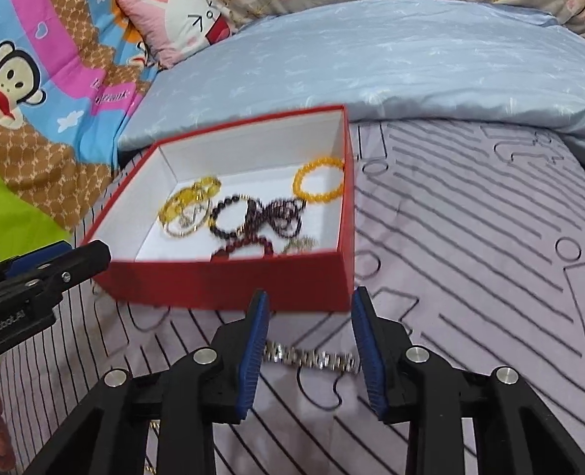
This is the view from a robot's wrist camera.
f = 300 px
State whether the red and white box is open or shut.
The box is open.
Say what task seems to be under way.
The gripper seems to be about to pick up the silver band, perhaps to put it in the box.
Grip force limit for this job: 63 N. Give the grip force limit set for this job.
63 N
From this vantage point, how far off is the point near (406, 56)?
Looking through the camera, the point near (406, 56) is about 42.5 centimetres away.
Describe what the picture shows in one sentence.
A black gripper is held over a patterned bedspread, close to a silver beaded or linked band and a red and white box holding hair ties or bands, with colourful fabric behind.
